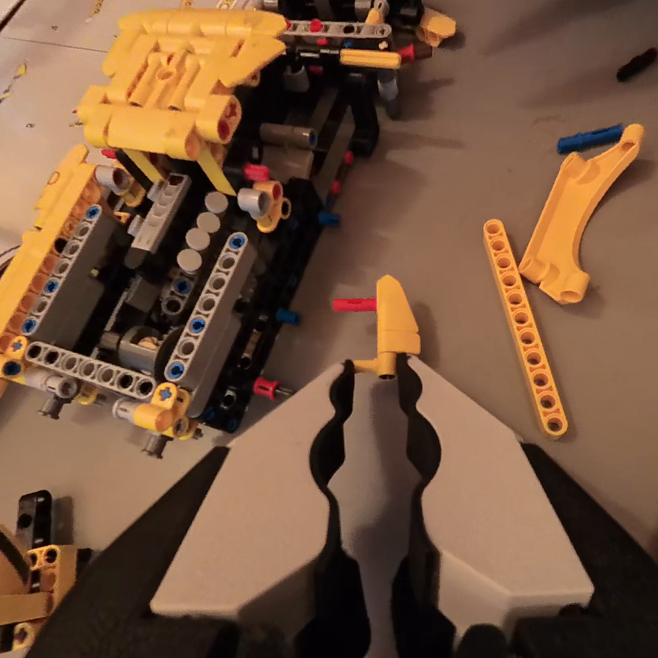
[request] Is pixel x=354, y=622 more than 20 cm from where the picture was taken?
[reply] No
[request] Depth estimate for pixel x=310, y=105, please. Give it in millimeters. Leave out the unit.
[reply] 219
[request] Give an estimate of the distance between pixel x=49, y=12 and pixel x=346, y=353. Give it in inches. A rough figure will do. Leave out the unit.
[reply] 14
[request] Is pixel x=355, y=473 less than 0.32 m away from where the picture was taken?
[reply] Yes
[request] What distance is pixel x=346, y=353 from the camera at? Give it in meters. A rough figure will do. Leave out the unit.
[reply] 0.17
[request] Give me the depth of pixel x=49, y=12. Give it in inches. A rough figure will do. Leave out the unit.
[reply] 14
